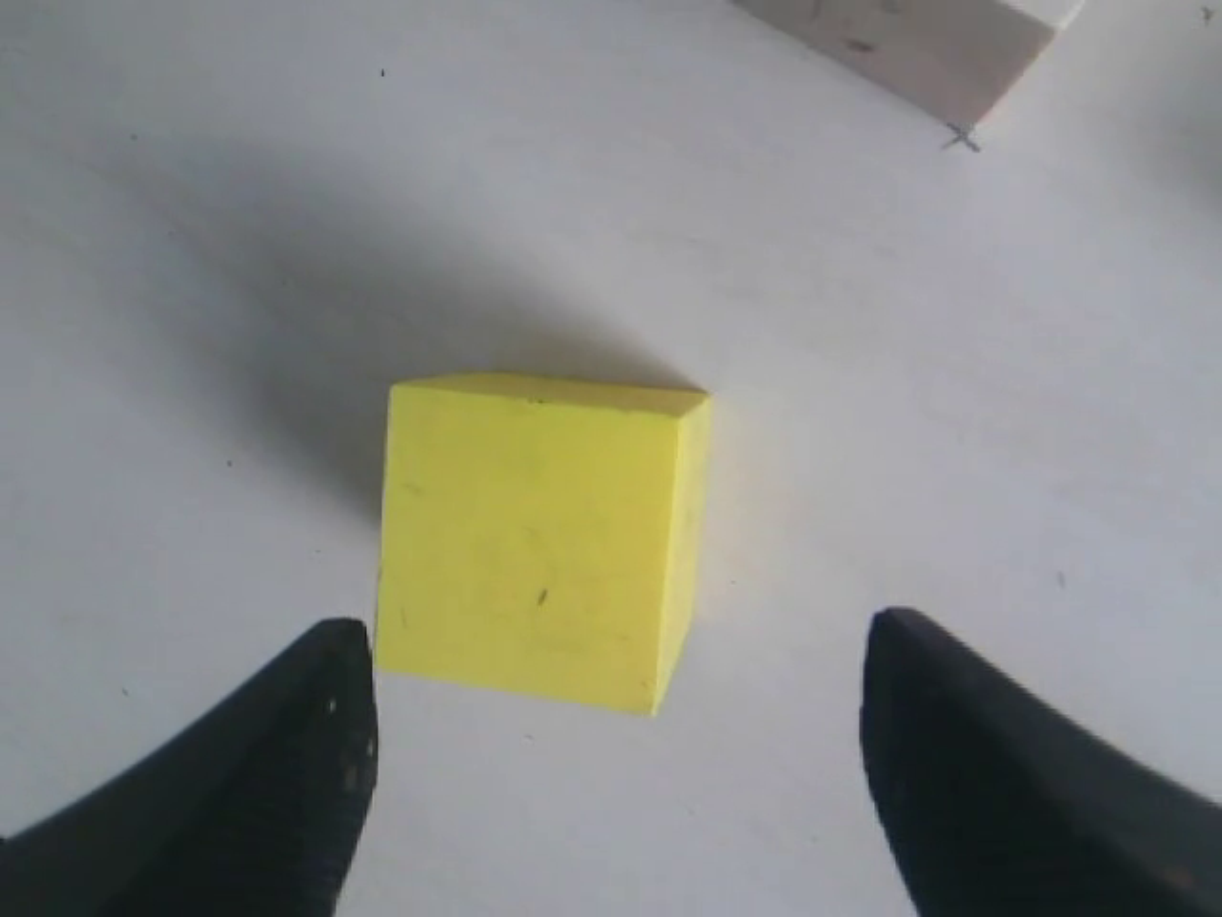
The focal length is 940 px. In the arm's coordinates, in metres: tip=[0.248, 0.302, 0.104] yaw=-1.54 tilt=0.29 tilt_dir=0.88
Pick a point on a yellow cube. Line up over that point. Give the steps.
Yellow cube: pixel (545, 497)
Where the gripper would land: (684, 541)
Gap right in the picture ≈ -0.027 m
Gap up in the picture ≈ 0.008 m
Picture right, in the arm's axes = (cos(yaw), sin(yaw)) = (cos(-1.54), sin(-1.54)) = (0.031, -1.000)
Picture up, in the arm's axes = (-sin(yaw), cos(yaw)) = (1.000, 0.031)
Move = gap right · picture right + gap up · picture up = -0.027 · (0.031, -1.000) + 0.008 · (1.000, 0.031) = (0.007, 0.027) m
Target = tip + move = (0.248, 0.302) + (0.007, 0.027) = (0.255, 0.329) m
Length of the move = √(0.007² + 0.027²) = 0.028 m
Lined up to begin with (within 0.02 m)? 0.028 ≥ 0.02, so no
